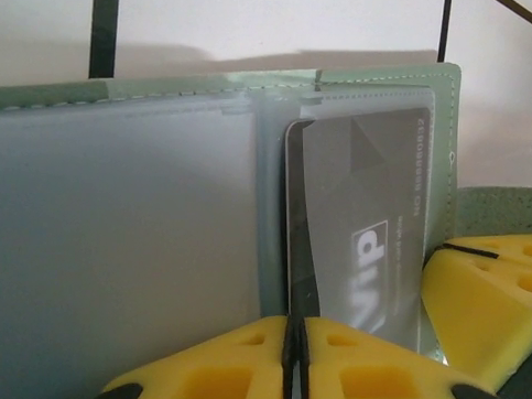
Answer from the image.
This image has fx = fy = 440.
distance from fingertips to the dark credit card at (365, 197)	35 mm.
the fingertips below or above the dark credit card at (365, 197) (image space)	Below.
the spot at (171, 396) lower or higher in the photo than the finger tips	Lower.
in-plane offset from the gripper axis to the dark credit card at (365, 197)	Right by 16 mm, then up by 22 mm.
